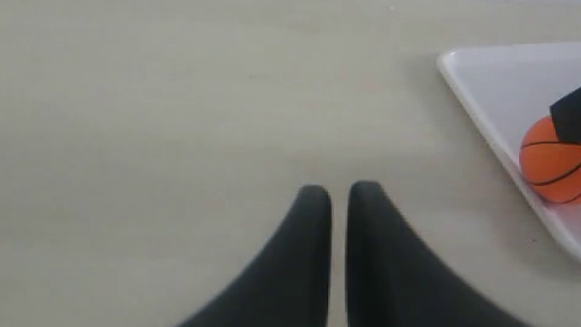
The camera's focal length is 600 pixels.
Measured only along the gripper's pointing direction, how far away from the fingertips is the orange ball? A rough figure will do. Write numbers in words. Ten inches
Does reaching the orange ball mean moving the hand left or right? Right
